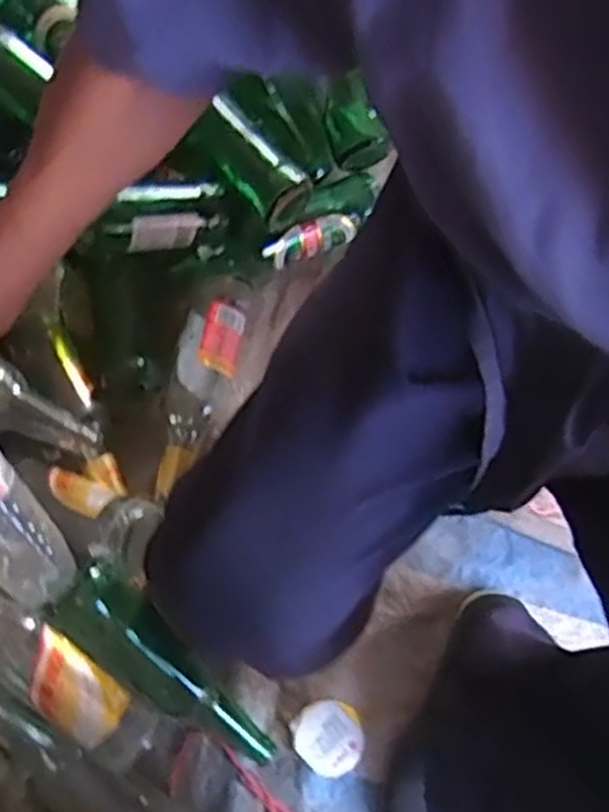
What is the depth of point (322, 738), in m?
0.764
